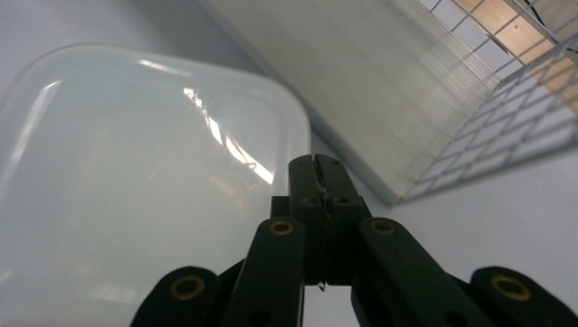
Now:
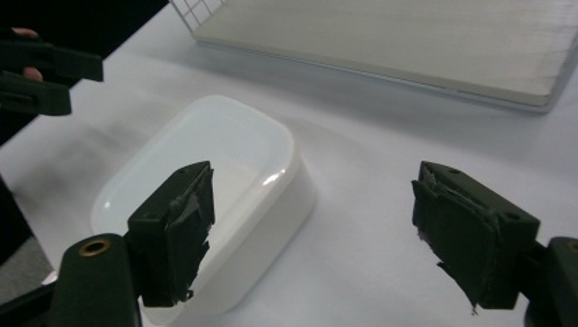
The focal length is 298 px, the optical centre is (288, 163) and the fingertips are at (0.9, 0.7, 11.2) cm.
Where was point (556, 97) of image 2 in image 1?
[408, 202]
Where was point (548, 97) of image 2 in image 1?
[401, 199]
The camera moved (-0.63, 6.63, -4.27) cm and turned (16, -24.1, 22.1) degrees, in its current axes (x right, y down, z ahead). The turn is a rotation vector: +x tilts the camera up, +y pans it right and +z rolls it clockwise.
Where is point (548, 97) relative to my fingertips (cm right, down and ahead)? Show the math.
Match in image 1: (401, 199)
Lens distortion: small
Corrected for the turn = (401, 199) rotated by (-16, 24.1, -22.1) degrees = (626, 219)
Shift in y = 219 - 97 = 122 px
Pixels from centre = 219 - 163 = 56 px
Depth = (focal length * move down - pixels from centre * move ahead) / shift = (298 * 6.63 - 56 * (-4.27)) / 122 = (1975.74 - (-239.12)) / 122 = 2214.86 / 122 = 18.2 cm
Right of the camera ~ 16.1 cm
Down from the camera ~ -4.1 cm
Offset = (right, down, depth) - fingertips = (16.1, -4.1, 18.2) - (0.9, 0.7, 11.2) = (15.2, -4.8, 7.0) cm
Between the fingers? no
